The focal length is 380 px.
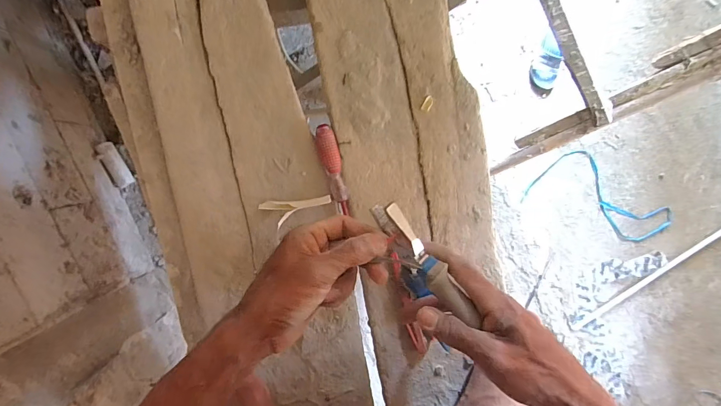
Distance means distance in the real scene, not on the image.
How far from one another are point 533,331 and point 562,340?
5.648 feet

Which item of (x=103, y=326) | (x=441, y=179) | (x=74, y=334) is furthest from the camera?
(x=103, y=326)

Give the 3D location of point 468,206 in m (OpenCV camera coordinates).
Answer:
(0.127, 0.004, 0.442)

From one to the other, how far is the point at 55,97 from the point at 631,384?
270.9cm

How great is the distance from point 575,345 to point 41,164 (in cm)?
217.3

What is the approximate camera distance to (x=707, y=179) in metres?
1.714

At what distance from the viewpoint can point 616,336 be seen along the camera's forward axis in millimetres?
1690

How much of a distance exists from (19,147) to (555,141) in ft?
5.532

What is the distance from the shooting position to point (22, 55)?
1.283m

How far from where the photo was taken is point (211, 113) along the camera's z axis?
16.17 inches

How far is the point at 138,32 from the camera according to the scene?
40.1 cm

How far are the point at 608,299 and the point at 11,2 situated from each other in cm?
262.7

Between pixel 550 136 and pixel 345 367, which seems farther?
pixel 550 136

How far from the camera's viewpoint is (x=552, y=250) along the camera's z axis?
163.7 centimetres

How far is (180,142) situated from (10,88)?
120.0cm

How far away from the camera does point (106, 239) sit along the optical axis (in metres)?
1.315

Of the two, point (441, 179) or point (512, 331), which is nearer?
point (512, 331)

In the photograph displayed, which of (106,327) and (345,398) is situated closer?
(345,398)

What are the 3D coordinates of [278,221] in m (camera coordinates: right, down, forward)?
(-0.091, 0.020, 0.420)

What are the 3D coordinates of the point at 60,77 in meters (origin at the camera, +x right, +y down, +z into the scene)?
(-1.125, -0.471, 1.409)

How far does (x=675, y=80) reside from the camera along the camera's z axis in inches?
43.36

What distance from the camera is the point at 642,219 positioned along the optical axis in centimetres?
164.8

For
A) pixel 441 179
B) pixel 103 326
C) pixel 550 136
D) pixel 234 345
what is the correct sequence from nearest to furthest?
pixel 234 345
pixel 441 179
pixel 103 326
pixel 550 136
